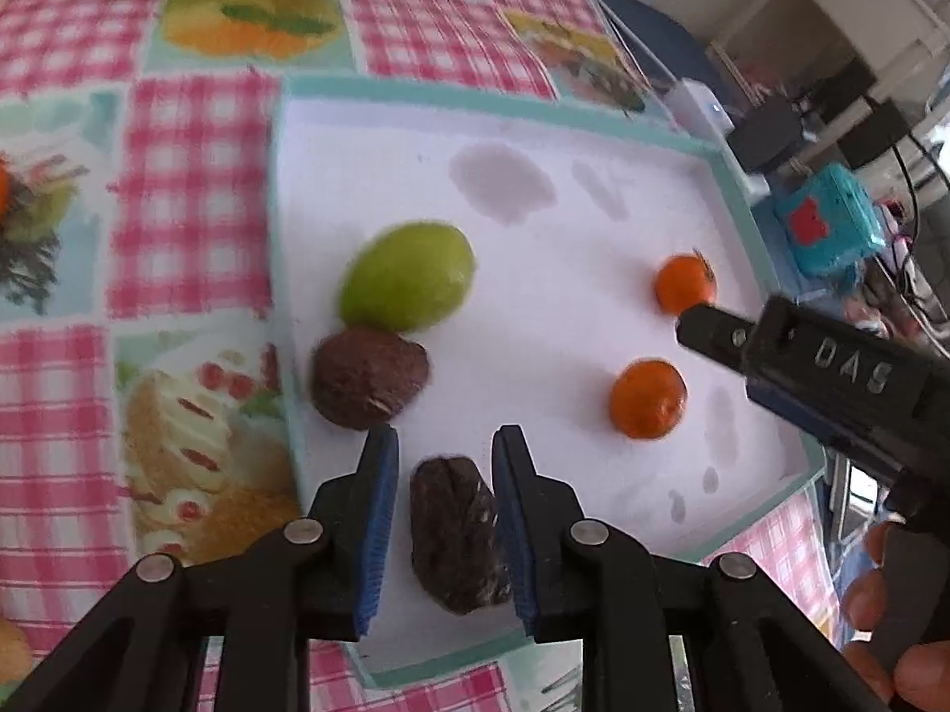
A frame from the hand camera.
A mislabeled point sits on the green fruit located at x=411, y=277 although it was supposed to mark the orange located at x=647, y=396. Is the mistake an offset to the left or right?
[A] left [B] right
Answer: A
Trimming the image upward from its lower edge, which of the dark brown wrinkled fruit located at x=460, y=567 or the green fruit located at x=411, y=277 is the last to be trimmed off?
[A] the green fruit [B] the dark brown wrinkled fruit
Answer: A
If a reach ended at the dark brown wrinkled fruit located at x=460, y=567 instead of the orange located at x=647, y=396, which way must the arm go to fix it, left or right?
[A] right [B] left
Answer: A
